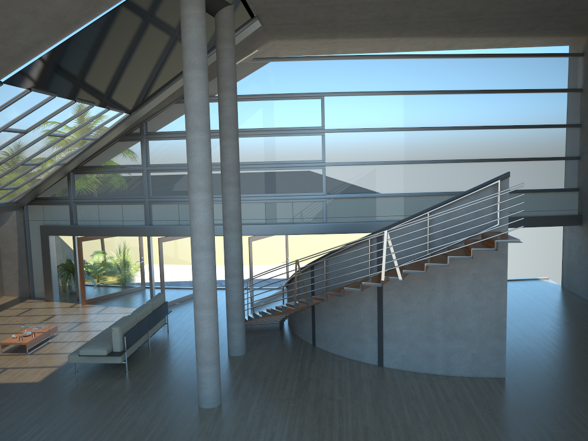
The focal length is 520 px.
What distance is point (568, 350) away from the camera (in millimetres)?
10525

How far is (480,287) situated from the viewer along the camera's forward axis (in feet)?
30.0

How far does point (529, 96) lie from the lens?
47.4 feet

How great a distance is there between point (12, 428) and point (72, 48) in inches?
233

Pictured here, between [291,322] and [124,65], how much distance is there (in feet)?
21.9

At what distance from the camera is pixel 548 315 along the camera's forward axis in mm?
12952

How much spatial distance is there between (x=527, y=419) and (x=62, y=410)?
23.7 feet

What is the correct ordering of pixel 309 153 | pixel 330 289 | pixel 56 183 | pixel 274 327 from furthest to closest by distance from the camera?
pixel 56 183 > pixel 309 153 > pixel 274 327 > pixel 330 289

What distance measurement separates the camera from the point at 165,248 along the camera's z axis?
1450 centimetres

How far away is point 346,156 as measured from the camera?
14208mm

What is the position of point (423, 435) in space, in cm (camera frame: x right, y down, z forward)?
(183, 304, 740)

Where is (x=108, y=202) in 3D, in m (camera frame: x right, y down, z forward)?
(-5.29, -0.52, 14.96)

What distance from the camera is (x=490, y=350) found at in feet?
30.3

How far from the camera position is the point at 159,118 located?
1446 centimetres

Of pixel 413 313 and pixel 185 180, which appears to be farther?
pixel 185 180

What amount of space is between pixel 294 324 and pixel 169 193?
5392mm

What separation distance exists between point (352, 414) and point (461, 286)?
298 centimetres

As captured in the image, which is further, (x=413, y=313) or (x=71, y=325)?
(x=71, y=325)

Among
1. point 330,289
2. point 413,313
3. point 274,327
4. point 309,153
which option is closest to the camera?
point 413,313

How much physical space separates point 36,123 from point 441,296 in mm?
8464

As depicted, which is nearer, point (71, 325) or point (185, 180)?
point (71, 325)

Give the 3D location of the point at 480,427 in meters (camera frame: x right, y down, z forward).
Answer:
(2.71, 3.00, 7.59)

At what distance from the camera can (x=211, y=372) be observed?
8345 millimetres
